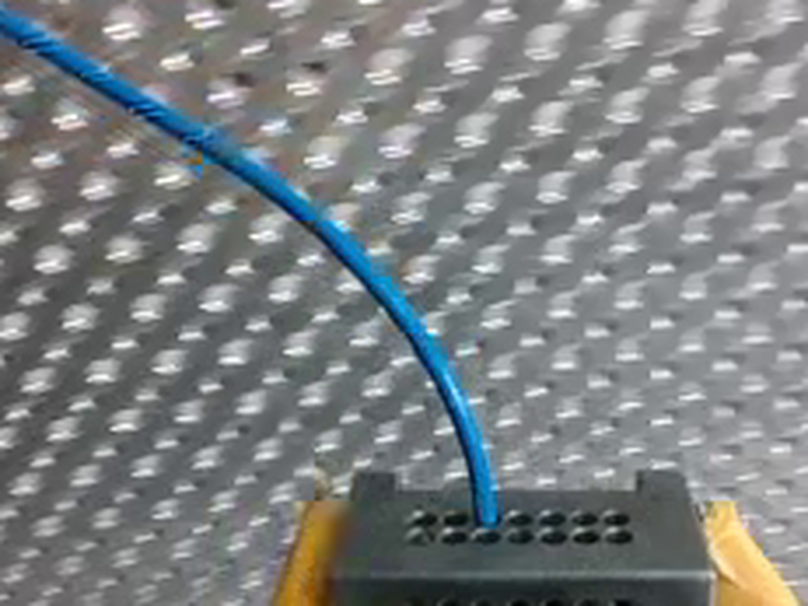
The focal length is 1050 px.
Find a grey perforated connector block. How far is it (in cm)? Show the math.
Position in the image: (585, 576)
Edge pixels: (334, 562), (708, 562)
Size in pixels = 708 - 334 = 374 px
Actual size ~ 4.0 cm
Distance = focal length * actual size / size in pixels = 1050 * 4.0 / 374 = 11.2 cm
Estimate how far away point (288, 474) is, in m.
0.35
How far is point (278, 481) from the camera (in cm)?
35.4
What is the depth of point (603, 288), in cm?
31.3
